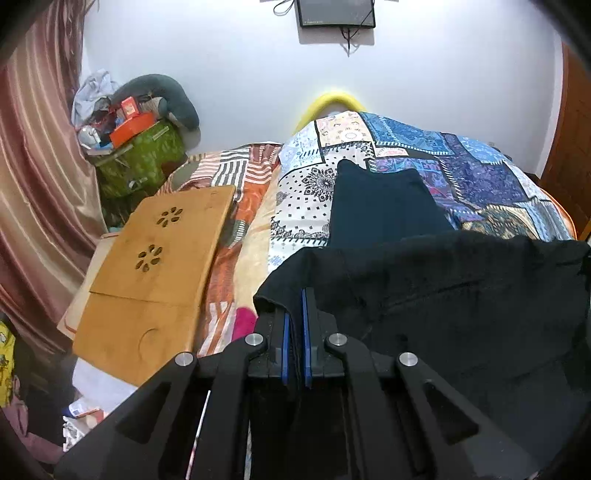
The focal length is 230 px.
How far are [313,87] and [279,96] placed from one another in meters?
0.205

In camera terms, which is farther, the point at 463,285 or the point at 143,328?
the point at 143,328

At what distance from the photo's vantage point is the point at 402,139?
1.700ft

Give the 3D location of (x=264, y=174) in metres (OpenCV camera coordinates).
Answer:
(-0.103, -0.212, 0.723)

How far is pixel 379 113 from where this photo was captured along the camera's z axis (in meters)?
1.173

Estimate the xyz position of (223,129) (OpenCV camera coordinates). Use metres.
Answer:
(-0.461, -0.692, 1.273)

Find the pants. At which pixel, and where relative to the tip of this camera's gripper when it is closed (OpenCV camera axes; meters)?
[425, 295], offset (0.086, 0.003, -0.001)

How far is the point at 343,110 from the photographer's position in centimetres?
117.1

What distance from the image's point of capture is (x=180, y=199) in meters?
0.561

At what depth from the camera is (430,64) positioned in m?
0.875

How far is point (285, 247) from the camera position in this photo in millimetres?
378

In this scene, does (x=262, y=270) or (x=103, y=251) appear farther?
(x=103, y=251)

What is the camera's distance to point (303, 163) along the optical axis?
0.517 m

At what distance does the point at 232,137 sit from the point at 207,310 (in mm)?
1249

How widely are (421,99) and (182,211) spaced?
56.62 inches

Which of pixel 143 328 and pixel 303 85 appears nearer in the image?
pixel 143 328

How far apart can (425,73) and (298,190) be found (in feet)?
4.152

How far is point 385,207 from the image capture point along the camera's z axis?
1.252ft
